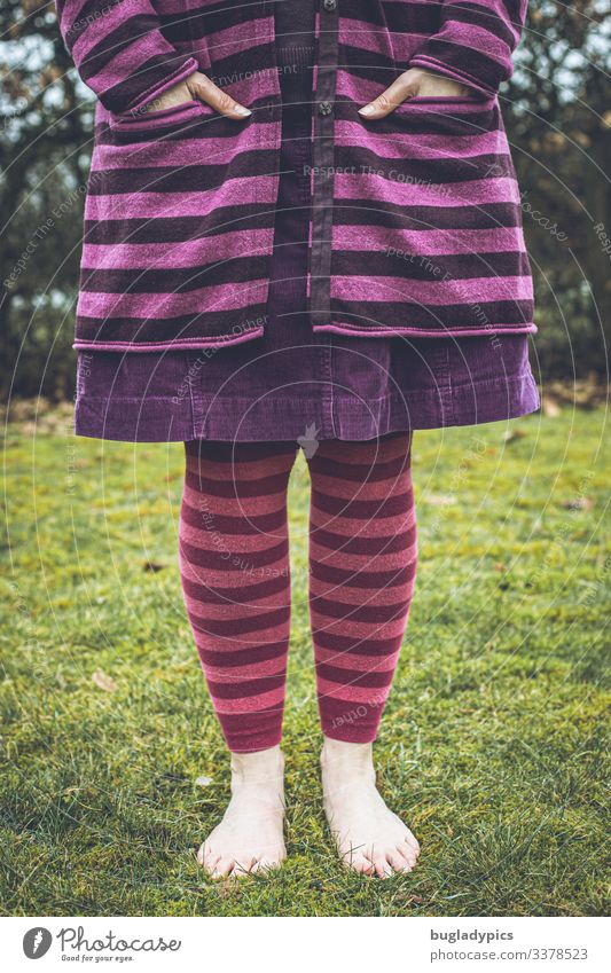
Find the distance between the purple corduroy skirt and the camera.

1.46 m

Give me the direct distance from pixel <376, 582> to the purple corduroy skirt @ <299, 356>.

0.33 m

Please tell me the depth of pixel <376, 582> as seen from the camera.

1.63 m

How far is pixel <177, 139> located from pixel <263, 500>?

0.44 m

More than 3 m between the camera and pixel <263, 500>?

no

